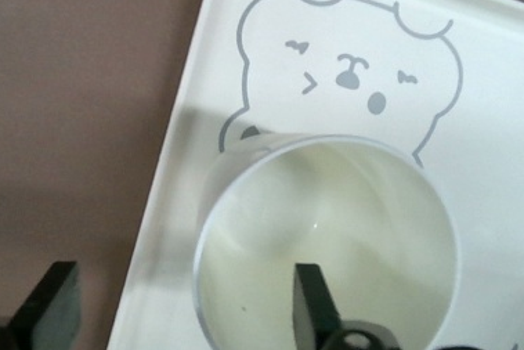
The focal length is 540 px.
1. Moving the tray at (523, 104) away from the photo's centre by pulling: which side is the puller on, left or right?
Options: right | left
right
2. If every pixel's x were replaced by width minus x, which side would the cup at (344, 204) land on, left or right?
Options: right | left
left
